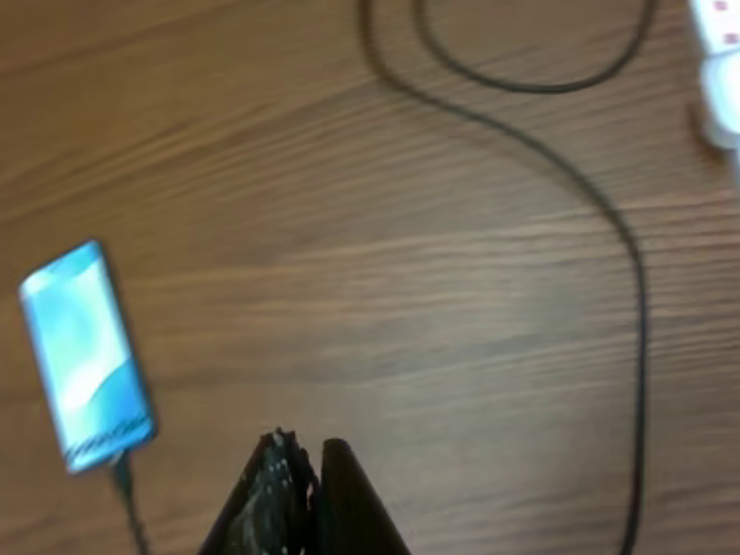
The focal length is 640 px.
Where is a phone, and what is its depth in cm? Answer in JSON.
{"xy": [93, 384], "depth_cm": 46.6}
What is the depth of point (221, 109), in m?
0.492
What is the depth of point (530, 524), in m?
0.367
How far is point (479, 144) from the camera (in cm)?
42.4
